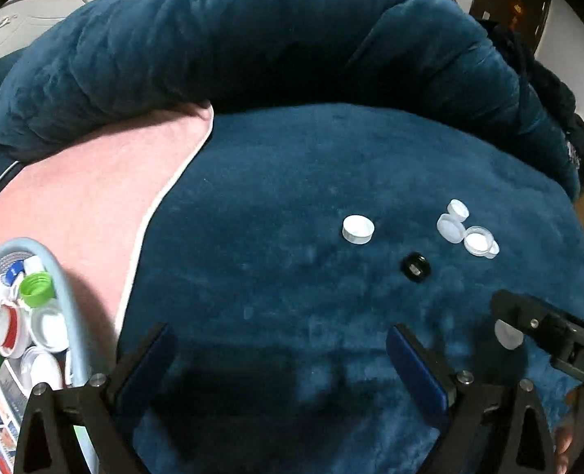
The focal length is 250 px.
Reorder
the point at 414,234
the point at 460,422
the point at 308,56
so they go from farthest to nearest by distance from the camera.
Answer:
1. the point at 308,56
2. the point at 414,234
3. the point at 460,422

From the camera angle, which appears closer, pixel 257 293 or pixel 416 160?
pixel 257 293

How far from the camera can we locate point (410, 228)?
0.274 metres

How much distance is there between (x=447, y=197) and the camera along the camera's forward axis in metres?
0.319

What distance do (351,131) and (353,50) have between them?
0.147 metres

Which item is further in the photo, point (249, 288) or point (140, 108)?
point (140, 108)

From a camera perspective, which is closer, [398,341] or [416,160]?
[398,341]

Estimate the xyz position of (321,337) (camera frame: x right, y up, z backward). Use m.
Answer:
(0.025, -0.084, -0.200)

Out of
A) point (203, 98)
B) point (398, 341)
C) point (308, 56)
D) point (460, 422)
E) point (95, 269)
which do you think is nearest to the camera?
point (460, 422)

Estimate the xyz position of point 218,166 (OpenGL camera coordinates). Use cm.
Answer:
(-9.5, 9.4, -31.1)

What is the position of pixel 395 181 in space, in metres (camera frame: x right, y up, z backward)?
(0.142, 0.078, -0.321)

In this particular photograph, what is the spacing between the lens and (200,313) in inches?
7.97

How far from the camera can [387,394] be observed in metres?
0.175

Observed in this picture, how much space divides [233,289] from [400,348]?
158mm

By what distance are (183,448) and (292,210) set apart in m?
0.259

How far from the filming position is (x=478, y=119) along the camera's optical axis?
0.413 meters

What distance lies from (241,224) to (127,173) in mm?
199

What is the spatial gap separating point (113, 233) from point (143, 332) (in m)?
0.126

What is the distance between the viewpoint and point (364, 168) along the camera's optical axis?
0.330 meters

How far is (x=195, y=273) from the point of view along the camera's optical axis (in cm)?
22.2

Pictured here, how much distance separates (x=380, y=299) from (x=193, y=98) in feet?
1.382

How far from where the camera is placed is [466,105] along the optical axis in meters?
0.393

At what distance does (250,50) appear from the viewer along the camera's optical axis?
0.305m
